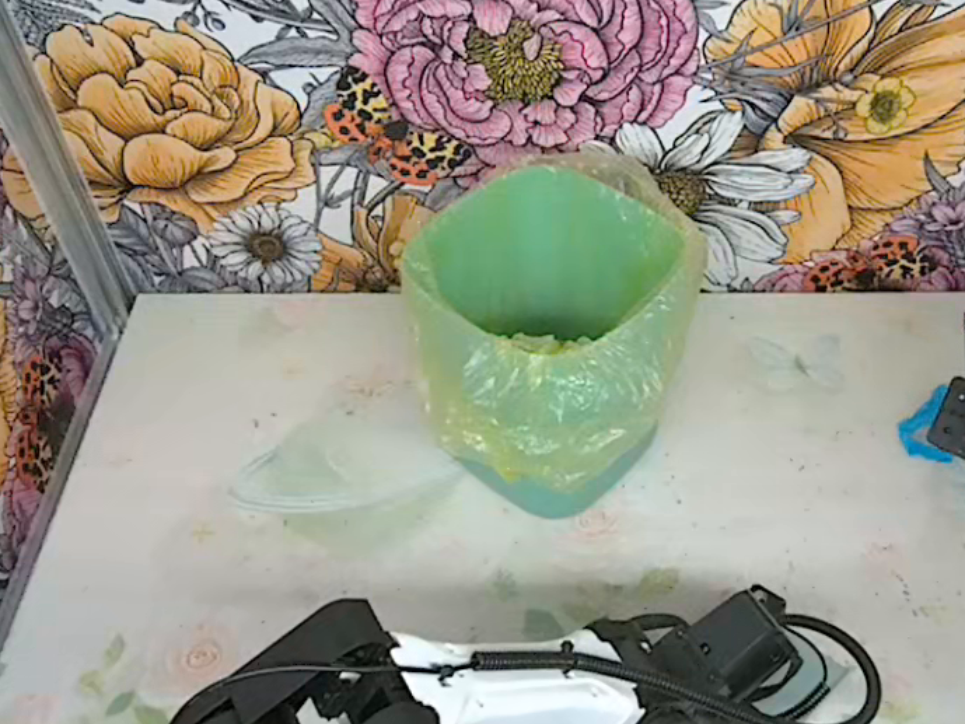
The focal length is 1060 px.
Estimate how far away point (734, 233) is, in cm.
120.1
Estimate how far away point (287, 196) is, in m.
1.151
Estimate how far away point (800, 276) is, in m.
1.263
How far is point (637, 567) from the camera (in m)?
1.013
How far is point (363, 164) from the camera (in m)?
1.116
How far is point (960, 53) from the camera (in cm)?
103.6
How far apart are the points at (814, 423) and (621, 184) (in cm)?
36.3
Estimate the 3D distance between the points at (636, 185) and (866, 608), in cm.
44.4
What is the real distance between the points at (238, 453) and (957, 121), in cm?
81.3
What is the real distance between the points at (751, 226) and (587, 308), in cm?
24.0
